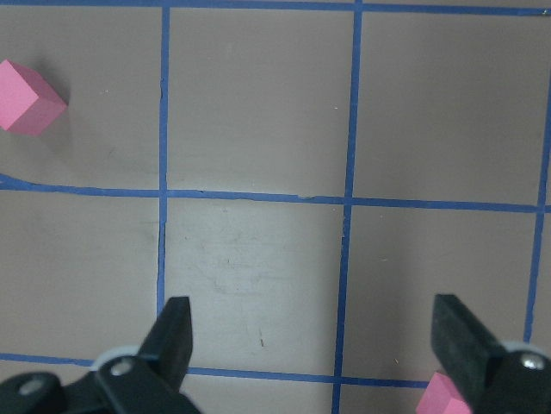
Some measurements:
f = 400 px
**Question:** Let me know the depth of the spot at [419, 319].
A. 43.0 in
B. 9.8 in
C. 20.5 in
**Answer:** C. 20.5 in

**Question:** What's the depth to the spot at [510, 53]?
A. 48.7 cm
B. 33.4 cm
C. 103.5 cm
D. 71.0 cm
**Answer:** A. 48.7 cm

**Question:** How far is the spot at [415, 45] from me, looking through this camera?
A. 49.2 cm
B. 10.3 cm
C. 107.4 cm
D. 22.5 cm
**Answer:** A. 49.2 cm

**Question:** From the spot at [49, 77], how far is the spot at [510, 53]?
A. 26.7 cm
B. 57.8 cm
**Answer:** B. 57.8 cm

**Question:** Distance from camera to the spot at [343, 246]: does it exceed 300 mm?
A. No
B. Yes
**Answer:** B. Yes

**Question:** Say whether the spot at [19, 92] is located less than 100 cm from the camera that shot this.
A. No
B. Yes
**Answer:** B. Yes

